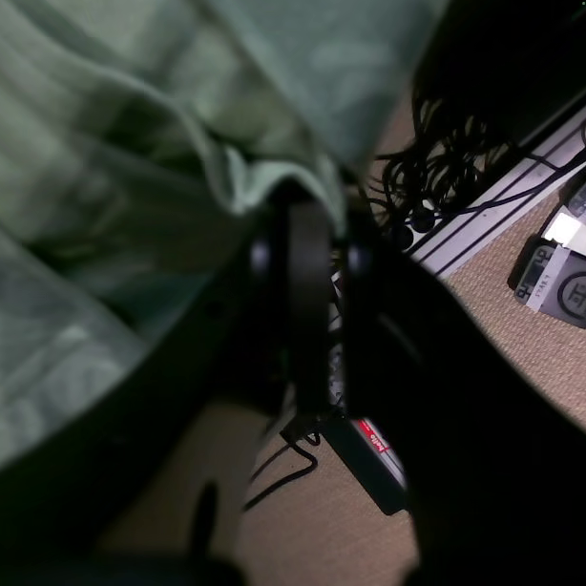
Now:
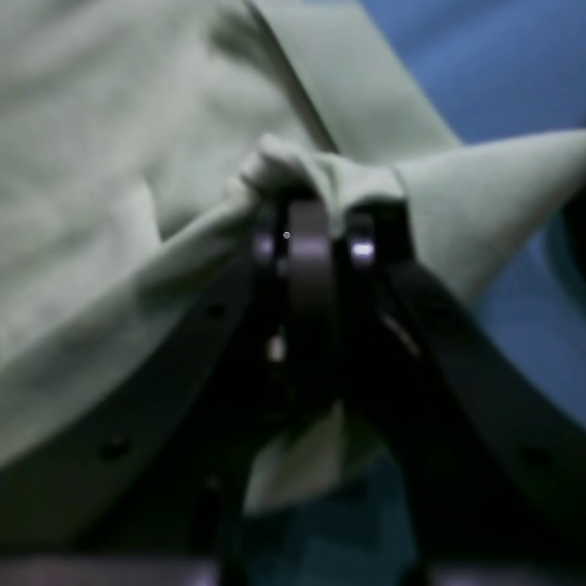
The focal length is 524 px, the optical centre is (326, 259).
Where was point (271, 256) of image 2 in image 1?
on the gripper
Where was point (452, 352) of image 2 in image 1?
on the gripper
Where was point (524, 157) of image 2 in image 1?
out of view
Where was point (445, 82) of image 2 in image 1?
out of view
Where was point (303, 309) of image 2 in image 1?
moved
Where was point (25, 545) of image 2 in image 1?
on the gripper
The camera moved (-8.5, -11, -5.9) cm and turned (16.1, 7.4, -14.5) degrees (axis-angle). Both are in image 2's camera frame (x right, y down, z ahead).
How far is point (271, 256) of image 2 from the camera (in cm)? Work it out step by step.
Same point in image 1: it moves with the camera, so can't triangulate
Depth ≈ 9.7 cm
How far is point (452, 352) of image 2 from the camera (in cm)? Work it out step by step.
Same point in image 1: it moves with the camera, so can't triangulate
Depth ≈ 7.3 cm
